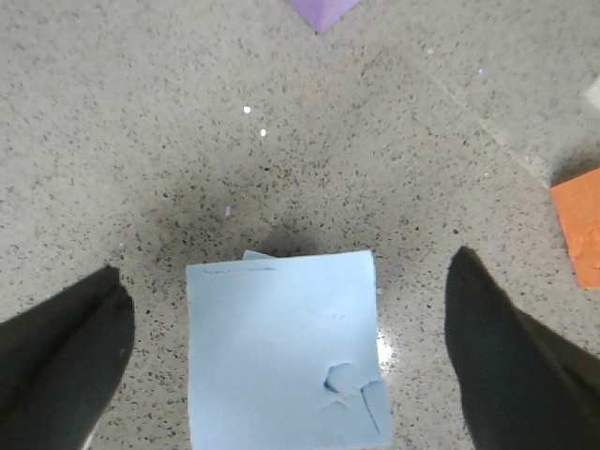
Q1. quick check: the surface at (x=382, y=65) or the surface at (x=541, y=419) closer to cam? Reply in plain English.
A1. The nearer one is the surface at (x=541, y=419).

Q2. I want to know how far the surface at (x=336, y=322) is from the surface at (x=33, y=271). Reply in plain English.
A2. About 19.4 cm, straight-line.

Q3. Work out how far the surface at (x=73, y=384) is from the surface at (x=232, y=303). Reply in plain English.
A3. About 6.9 cm.

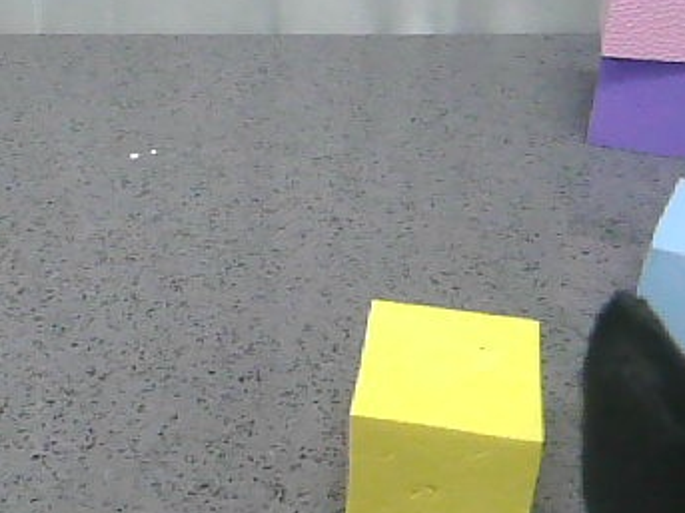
Q4. quick check: the surface at (x=322, y=184) or the surface at (x=96, y=2) closer to cam? Reply in plain English.
A4. The nearer one is the surface at (x=322, y=184).

Q5. I want to know how far the surface at (x=438, y=362) is from the surface at (x=96, y=2). Reply in plain English.
A5. About 47.7 cm, straight-line.

Q6. Work out how far the surface at (x=550, y=290) is from the surface at (x=418, y=456). Reply in plain English.
A6. About 17.3 cm.

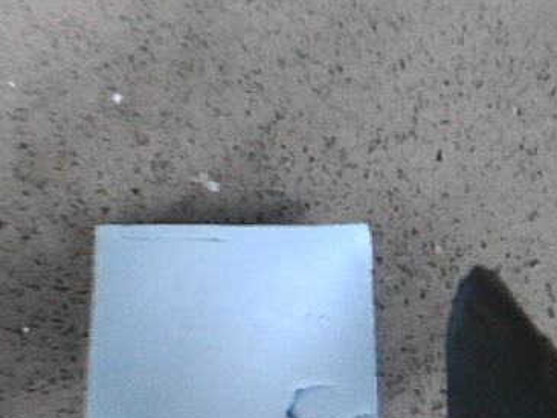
Q7. quick check: the surface at (x=421, y=110) or the surface at (x=341, y=229) closer to cam? Reply in plain English.
A7. The nearer one is the surface at (x=341, y=229).

Q8. I want to know how far the surface at (x=481, y=308) is from the surface at (x=322, y=67). Reply in plain English.
A8. About 15.3 cm, straight-line.

Q9. Work out how far the surface at (x=522, y=84) is from the surface at (x=17, y=345). Reply in plain English.
A9. About 17.4 cm.

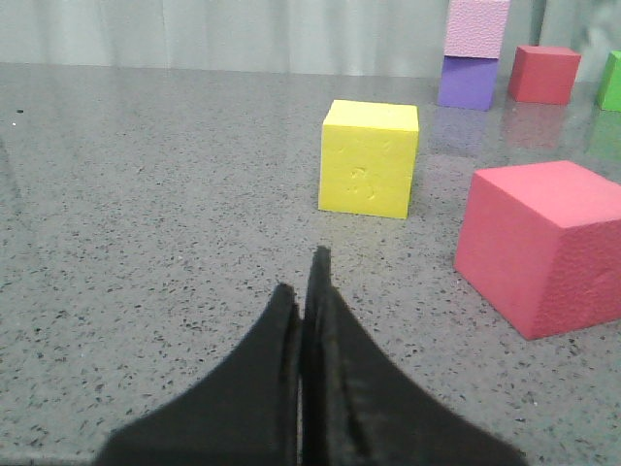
Q10. quick check: the surface at (x=23, y=359) or the surface at (x=95, y=303) closer to cam? Reply in plain English.
A10. The nearer one is the surface at (x=23, y=359).

Q11. I want to know how far the surface at (x=235, y=82) is from the surface at (x=95, y=303). Reply in plain English.
A11. About 48.5 cm, straight-line.

Q12. Work out how far the surface at (x=23, y=359) is from the surface at (x=504, y=321). Reply in plain English.
A12. About 21.4 cm.

